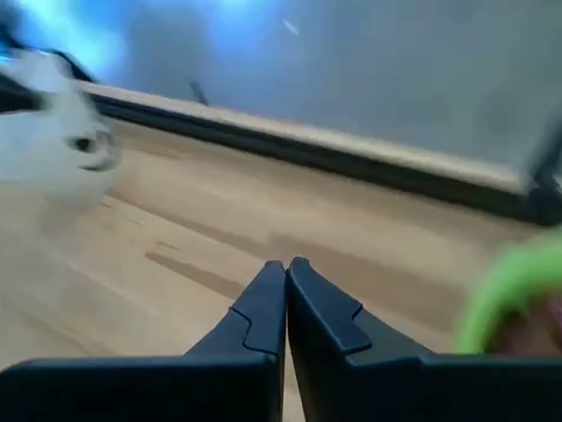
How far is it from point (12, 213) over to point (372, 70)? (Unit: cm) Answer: around 136.1cm
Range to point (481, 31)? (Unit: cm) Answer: around 143.5cm
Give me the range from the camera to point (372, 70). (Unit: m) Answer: around 1.496m
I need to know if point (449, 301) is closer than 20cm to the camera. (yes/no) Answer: no
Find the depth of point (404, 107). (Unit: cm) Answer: around 138.5cm
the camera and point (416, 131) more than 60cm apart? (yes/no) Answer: yes
